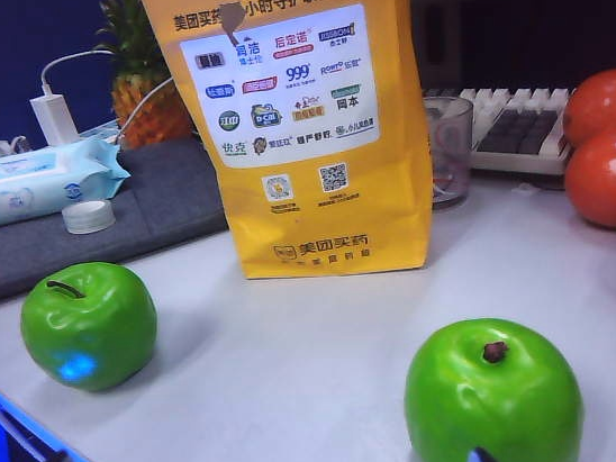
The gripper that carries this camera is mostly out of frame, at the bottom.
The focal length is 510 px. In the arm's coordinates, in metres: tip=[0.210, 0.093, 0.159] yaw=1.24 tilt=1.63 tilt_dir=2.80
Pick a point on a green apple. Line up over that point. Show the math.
Green apple: at (90, 315)
Going straight down, the gripper lands: below the picture
Gap right in the picture ≈ -0.145 m
Gap up in the picture ≈ 0.188 m
Picture right, in the arm's axes = (cos(yaw), sin(yaw)) = (cos(1.24), sin(1.24)) = (0.325, 0.946)
Picture up, in the arm's axes = (-sin(yaw), cos(yaw)) = (-0.946, 0.325)
Move = gap right × picture right + gap up × picture up = -0.145 × (0.325, 0.946) + 0.188 × (-0.946, 0.325) = (-0.225, -0.076) m
Goal = tip + move = (0.210, 0.093) + (-0.225, -0.076) = (-0.015, 0.017) m
Length of the move = √((-0.225)² + (-0.076)²) = 0.237 m
Already lined up (within 0.02 m)? 0.237 ≥ 0.02, so no
